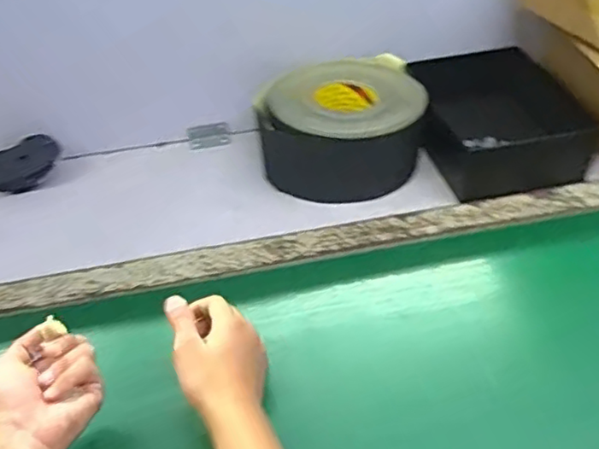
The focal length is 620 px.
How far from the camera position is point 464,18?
868mm

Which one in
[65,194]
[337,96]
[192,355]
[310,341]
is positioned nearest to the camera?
[192,355]

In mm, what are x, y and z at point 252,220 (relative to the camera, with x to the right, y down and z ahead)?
(-60, -5, 792)

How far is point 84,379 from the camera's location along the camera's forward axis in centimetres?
49.2

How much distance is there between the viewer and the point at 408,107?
76.7 centimetres

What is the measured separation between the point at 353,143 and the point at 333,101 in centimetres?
6.6

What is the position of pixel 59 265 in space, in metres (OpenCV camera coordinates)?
(-0.288, 0.049, 0.735)

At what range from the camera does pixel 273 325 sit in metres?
0.654

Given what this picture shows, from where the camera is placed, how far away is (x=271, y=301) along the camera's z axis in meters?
0.679

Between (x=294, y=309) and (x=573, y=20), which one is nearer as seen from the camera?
(x=294, y=309)

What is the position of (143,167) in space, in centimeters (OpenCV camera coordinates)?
(-18.8, -6.8, 73.8)

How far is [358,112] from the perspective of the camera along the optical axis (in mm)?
782

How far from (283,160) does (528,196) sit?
0.318 metres

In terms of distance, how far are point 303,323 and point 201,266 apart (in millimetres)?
136

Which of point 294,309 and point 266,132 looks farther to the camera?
point 266,132

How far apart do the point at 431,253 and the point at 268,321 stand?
0.218 metres

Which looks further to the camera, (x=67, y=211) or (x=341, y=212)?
(x=341, y=212)

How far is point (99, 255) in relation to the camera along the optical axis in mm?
748

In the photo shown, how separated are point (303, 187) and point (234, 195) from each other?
0.089 metres

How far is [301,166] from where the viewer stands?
778 mm

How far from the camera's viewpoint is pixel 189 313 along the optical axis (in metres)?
0.567

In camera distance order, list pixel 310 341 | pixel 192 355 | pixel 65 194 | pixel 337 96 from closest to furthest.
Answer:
pixel 192 355, pixel 310 341, pixel 65 194, pixel 337 96

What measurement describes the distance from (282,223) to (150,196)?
0.171 metres
